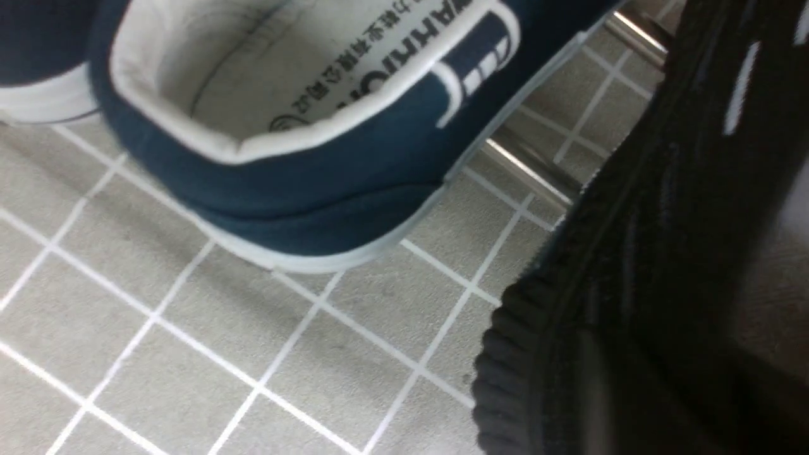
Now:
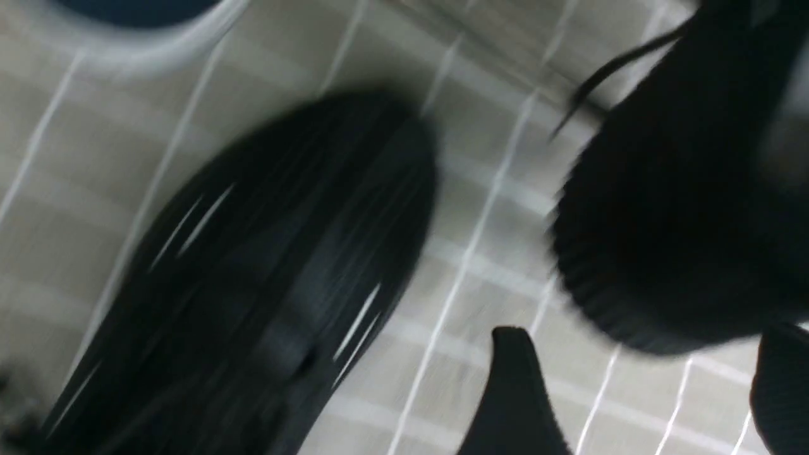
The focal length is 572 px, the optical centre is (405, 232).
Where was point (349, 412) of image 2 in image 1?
on the gripper
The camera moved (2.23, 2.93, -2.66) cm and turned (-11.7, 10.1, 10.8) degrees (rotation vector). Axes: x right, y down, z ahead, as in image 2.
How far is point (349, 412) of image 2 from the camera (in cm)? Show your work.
Same point in image 1: it moves with the camera, so can't triangulate
Depth ≈ 9.1 cm
